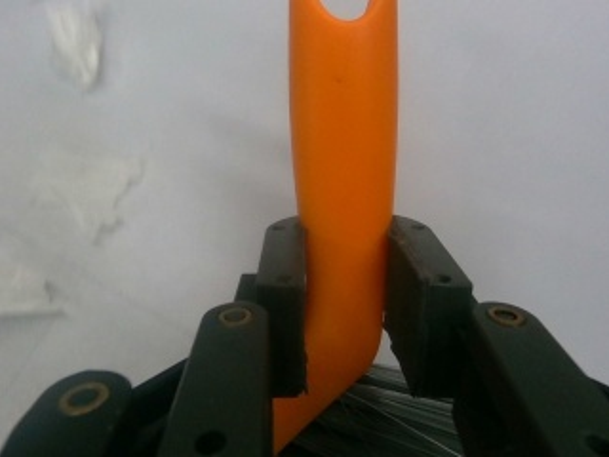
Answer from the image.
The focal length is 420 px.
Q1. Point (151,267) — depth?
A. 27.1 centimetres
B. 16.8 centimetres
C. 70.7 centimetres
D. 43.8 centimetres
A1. B

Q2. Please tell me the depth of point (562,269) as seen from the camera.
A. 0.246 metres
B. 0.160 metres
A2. B

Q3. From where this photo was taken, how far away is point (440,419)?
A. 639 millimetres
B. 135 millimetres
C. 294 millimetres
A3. B

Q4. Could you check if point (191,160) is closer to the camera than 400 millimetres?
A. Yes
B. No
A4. A

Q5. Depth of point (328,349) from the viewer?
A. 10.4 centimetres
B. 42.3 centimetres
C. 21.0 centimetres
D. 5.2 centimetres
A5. A

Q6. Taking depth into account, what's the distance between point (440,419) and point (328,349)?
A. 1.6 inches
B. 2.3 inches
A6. B

